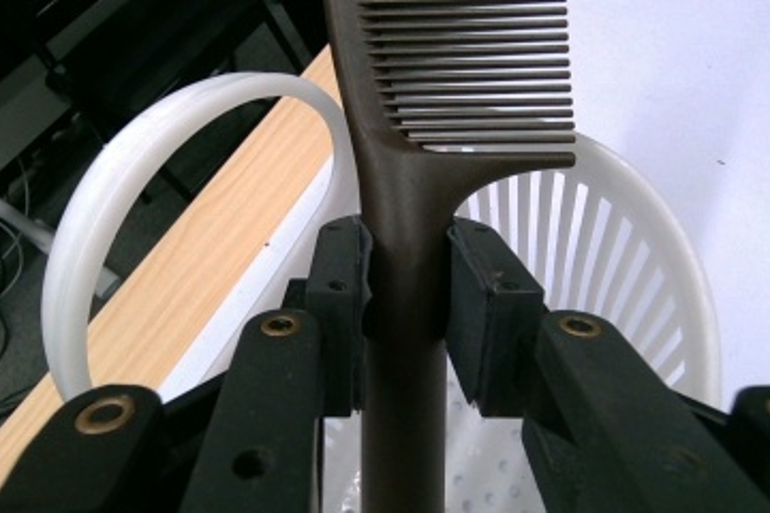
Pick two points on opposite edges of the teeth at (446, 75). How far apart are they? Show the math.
Physical size ≈ 4.2 cm
Opposite edges: (375, 75), (567, 75)
Size in pixels = 567 − 375 = 192 px
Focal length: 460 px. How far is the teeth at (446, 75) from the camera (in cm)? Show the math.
Depth = focal length × physical size ÷ size in pixels = 460 × 4.2 ÷ 192 = 10.1 cm
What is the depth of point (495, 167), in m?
0.099
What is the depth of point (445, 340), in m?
0.103
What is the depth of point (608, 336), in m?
0.071
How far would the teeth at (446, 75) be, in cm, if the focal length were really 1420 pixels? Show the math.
Depth = focal length × physical size ÷ size in pixels = 1420 × 4.2 ÷ 192 = 31.1 cm
